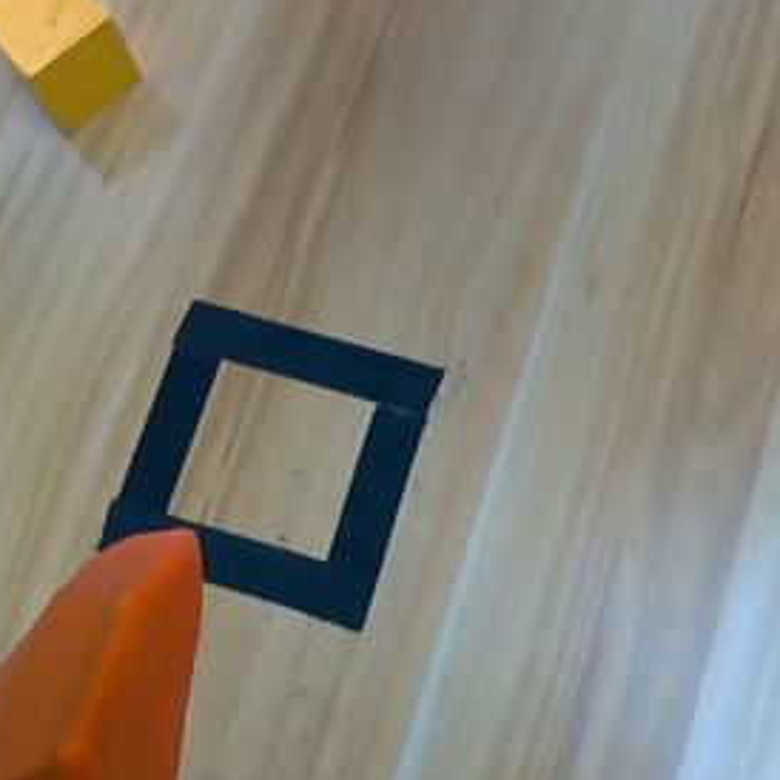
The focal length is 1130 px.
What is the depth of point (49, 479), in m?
0.417
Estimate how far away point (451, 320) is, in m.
0.421
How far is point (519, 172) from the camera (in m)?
0.434
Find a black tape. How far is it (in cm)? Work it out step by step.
Pixel: (331, 590)
Endpoints: (230, 586), (312, 334)
Size in pixels = √((312 - 230)² + (586 - 334)²) = 265 px
Real size ≈ 9.9 cm
Distance from the camera = focal length × real size / size in pixels = 1130 × 9.9 / 265 = 42.2 cm
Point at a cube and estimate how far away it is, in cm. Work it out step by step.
Pixel: (46, 21)
Endpoints: (20, 73), (107, 9)
Size in pixels = √((107 - 20)² + (73 - 9)²) = 108 px
Real size ≈ 4.0 cm
Distance from the camera = focal length × real size / size in pixels = 1130 × 4.0 / 108 = 41.9 cm
